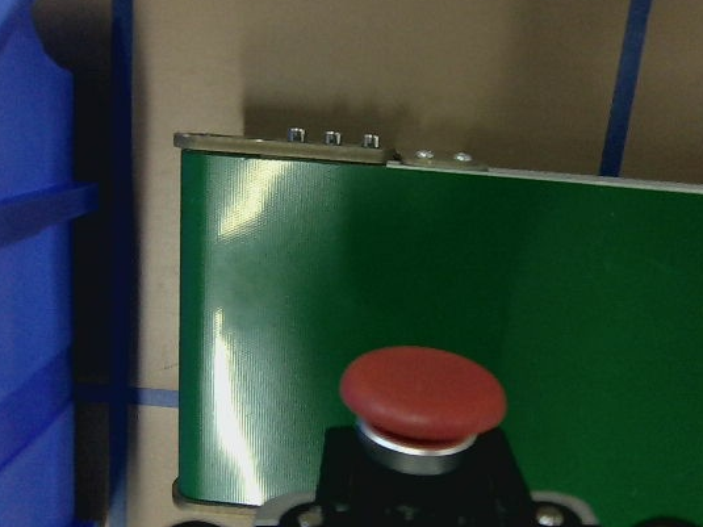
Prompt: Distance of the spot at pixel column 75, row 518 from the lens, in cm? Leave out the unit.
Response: 36.9

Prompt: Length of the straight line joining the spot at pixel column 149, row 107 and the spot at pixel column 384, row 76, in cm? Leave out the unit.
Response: 11.7

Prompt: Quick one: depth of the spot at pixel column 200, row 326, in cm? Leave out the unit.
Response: 26.2

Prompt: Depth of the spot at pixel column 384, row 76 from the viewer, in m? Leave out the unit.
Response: 0.295

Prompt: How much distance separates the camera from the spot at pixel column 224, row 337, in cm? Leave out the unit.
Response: 26.0

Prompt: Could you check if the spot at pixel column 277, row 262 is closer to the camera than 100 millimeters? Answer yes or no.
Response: No

